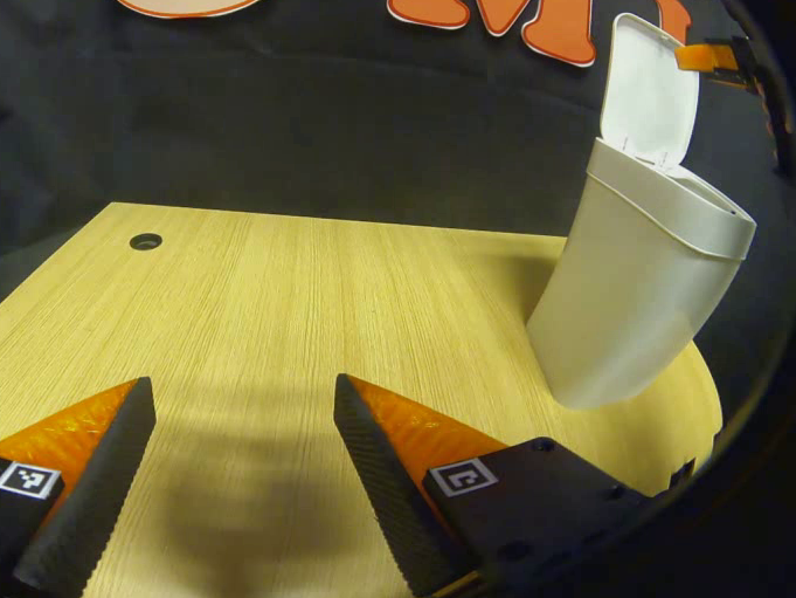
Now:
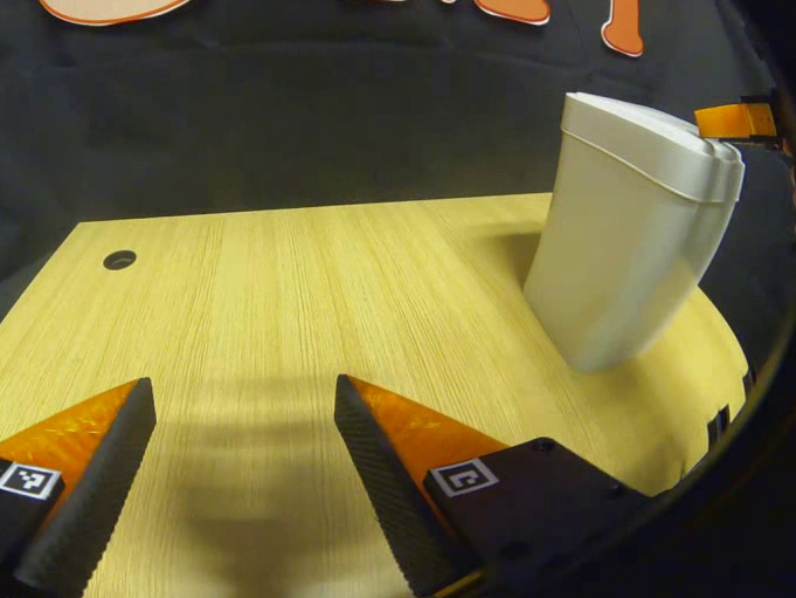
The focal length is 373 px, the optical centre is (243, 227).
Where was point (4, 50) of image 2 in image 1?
[66, 30]
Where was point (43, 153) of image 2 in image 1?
[89, 132]
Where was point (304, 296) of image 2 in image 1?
[314, 299]
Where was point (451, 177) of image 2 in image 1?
[476, 206]
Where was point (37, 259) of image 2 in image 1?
[65, 232]
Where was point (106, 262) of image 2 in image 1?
[132, 242]
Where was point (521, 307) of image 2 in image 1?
[521, 340]
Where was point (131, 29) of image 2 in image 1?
[190, 26]
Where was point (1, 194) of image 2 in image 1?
[42, 165]
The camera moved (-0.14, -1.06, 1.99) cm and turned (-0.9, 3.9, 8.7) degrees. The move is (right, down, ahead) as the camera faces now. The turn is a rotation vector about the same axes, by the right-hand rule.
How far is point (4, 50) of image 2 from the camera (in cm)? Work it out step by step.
Same point in image 1: (66, 30)
Lens distortion: too large to triangulate
Depth by eye ~ 37.5 cm
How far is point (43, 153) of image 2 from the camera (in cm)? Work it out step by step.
Same point in image 1: (89, 132)
Lens distortion: too large to triangulate
Depth by eye ~ 48.6 cm
